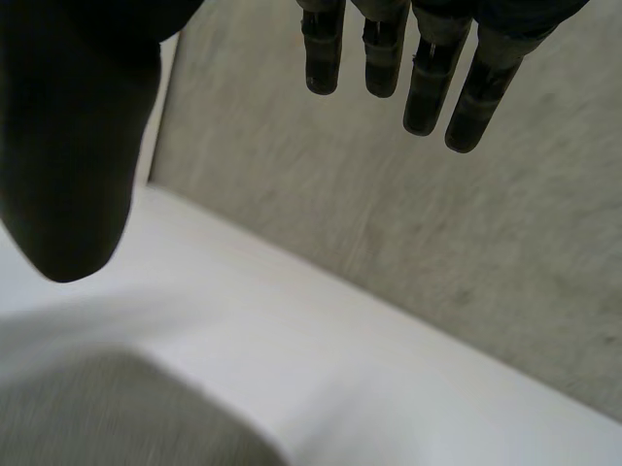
Between the surface at (257, 366) and the surface at (297, 296), the one closer to the camera is the surface at (257, 366).
